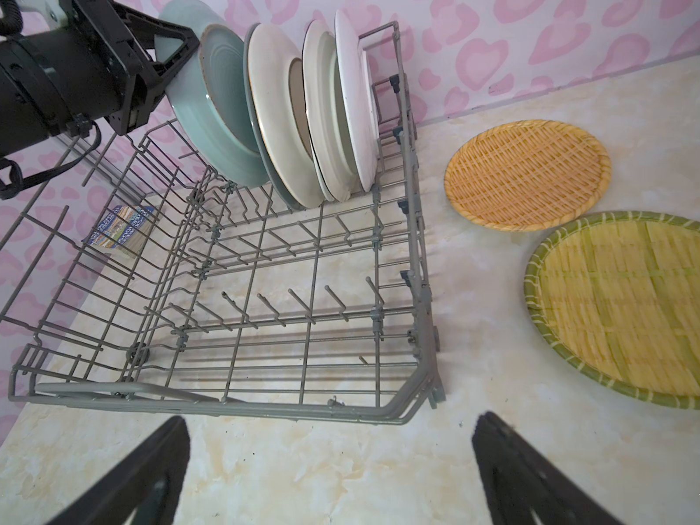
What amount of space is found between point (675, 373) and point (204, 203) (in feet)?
2.249

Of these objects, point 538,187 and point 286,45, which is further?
point 538,187

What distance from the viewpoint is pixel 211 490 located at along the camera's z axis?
337mm

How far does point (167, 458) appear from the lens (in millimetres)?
83

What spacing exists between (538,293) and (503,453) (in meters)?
0.283

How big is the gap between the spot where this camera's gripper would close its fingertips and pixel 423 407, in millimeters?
252

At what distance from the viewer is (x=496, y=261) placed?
14.51 inches

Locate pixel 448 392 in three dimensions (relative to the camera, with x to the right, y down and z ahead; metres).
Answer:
(0.101, 0.127, 0.313)

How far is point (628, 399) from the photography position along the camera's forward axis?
0.270 m

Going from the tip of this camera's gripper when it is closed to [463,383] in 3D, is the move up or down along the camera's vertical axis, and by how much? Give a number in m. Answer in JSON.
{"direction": "down", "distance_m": 0.066}

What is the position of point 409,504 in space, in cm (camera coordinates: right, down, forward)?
(5.4, 21.1, 27.7)

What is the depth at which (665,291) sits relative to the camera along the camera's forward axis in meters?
0.294

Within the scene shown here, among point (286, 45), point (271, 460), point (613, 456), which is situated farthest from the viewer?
point (286, 45)

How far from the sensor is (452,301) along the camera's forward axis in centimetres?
36.1

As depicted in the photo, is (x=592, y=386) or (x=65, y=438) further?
(x=65, y=438)

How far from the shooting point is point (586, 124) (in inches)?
16.72

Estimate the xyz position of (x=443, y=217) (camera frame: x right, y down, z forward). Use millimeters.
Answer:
(130, -59, 425)

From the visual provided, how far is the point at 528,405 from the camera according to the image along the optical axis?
0.947ft

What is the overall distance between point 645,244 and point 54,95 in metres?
0.523

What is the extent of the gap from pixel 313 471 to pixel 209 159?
1.090 ft

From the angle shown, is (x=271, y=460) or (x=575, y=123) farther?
(x=575, y=123)

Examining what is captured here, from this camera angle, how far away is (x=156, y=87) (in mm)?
236

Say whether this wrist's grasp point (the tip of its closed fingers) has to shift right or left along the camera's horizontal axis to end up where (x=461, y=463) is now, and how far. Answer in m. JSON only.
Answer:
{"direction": "right", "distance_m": 0.111}

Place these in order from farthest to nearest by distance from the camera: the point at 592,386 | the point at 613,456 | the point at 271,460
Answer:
the point at 271,460 > the point at 592,386 > the point at 613,456

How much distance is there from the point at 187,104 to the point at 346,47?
16.8 centimetres

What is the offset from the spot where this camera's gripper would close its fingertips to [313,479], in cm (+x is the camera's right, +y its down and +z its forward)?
(-3.2, 16.7, 21.8)

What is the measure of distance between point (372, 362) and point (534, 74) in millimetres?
490
